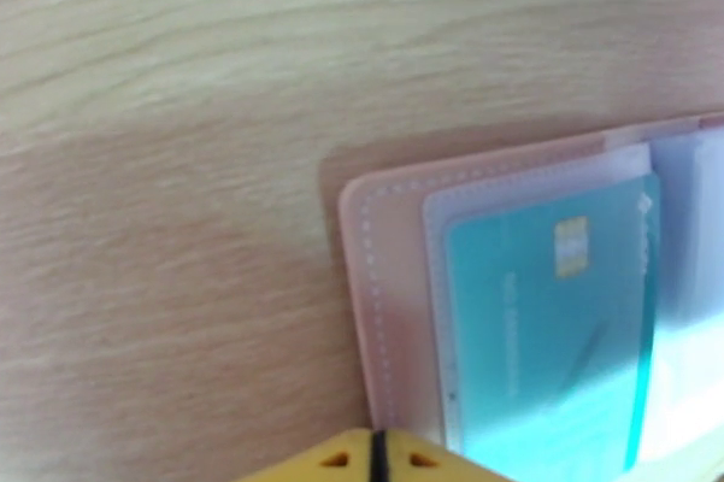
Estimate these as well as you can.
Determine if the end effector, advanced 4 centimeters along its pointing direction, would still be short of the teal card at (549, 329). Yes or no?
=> No
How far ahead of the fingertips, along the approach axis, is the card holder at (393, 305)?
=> 1.3 centimeters along the approach axis.
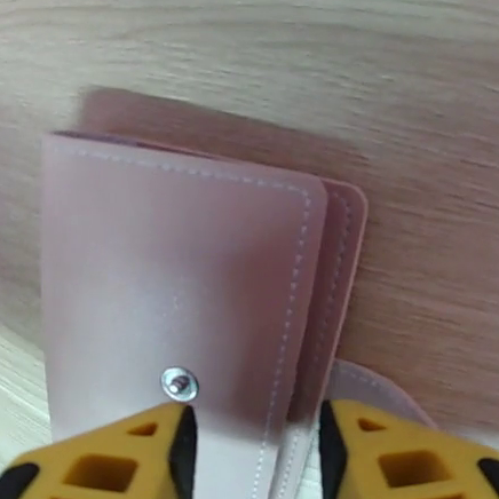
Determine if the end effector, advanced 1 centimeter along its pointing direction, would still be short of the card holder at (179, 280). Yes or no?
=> Yes
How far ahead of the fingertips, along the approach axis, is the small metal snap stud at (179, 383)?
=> 1.6 centimeters along the approach axis.
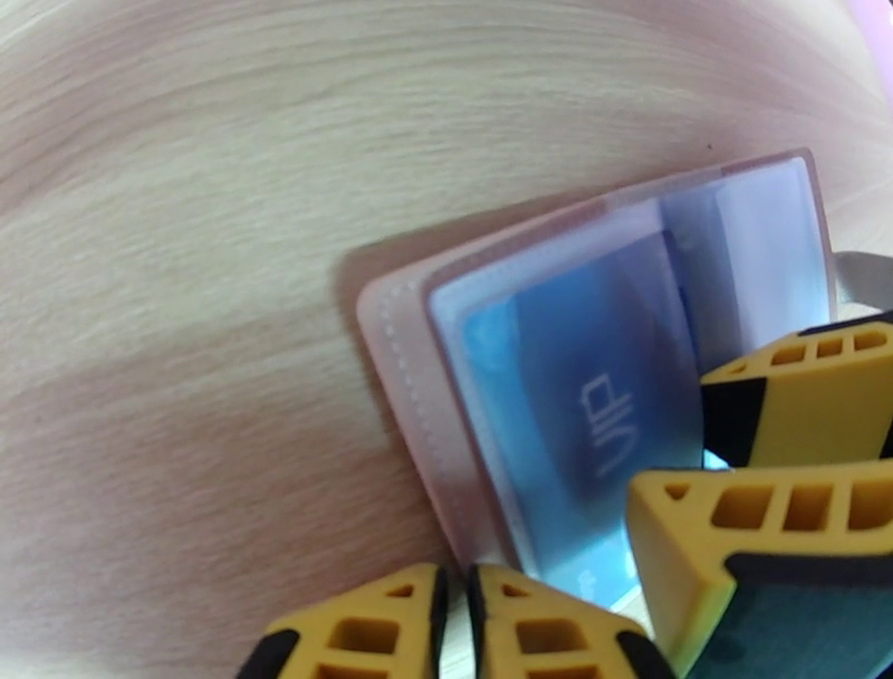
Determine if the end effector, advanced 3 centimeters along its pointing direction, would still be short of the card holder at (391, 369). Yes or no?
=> No
